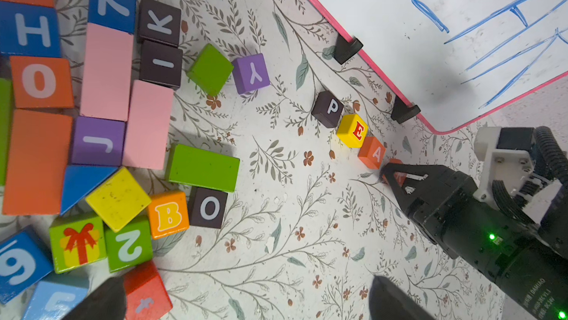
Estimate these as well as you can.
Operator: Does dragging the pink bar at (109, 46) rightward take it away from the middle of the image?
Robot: no
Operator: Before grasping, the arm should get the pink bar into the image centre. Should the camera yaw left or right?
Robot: left
